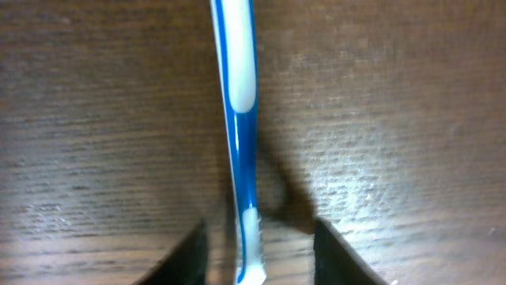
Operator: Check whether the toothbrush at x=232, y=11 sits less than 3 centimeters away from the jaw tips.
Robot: no
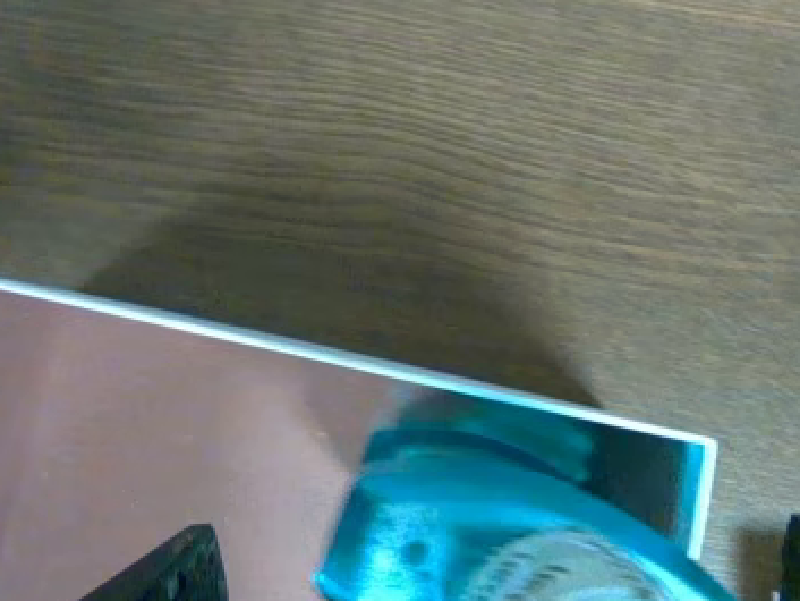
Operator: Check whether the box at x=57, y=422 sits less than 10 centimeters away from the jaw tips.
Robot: no
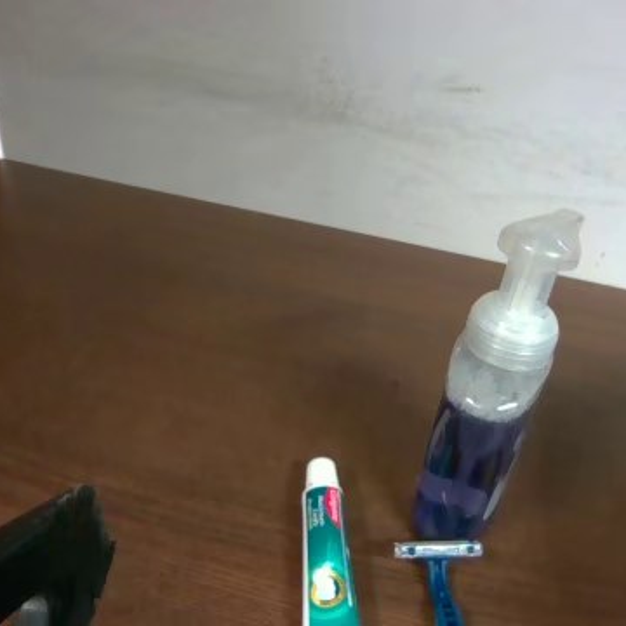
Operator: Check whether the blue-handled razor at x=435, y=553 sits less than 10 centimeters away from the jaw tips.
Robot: no
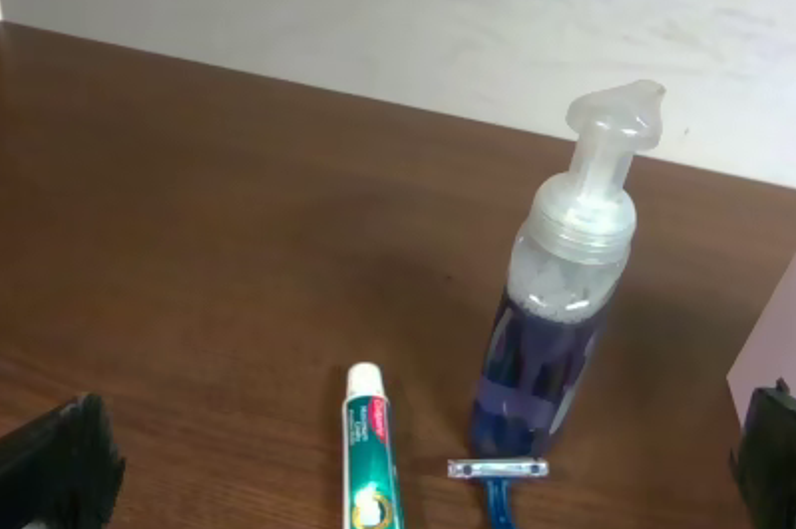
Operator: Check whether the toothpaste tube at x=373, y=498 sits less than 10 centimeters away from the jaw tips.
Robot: no
